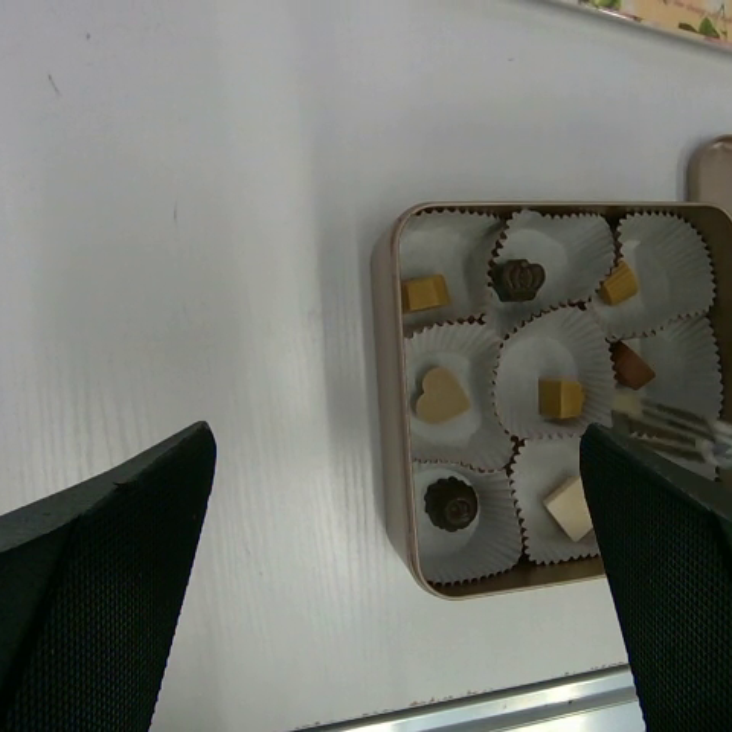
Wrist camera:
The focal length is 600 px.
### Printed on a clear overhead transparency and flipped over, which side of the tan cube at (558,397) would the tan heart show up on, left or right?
right

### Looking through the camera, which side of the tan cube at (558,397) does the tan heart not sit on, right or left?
right

